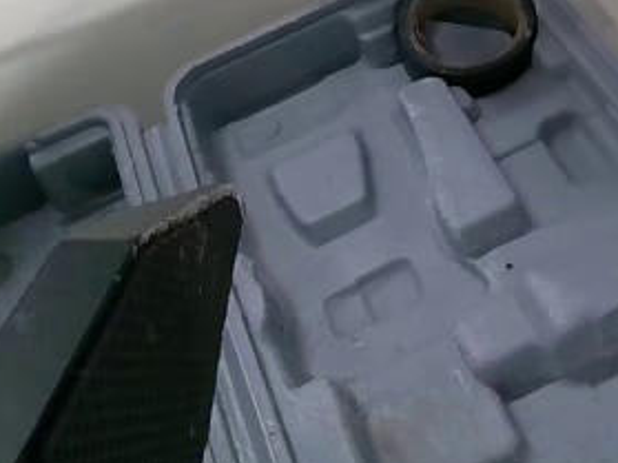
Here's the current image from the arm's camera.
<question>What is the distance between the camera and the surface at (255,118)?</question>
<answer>0.273 meters.</answer>
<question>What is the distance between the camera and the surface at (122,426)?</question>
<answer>0.073 meters.</answer>
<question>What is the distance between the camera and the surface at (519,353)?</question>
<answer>0.200 meters.</answer>
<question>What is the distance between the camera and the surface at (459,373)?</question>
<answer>0.205 meters.</answer>
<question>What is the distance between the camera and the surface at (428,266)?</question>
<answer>0.224 meters.</answer>
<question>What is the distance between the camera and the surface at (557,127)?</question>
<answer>0.233 meters.</answer>
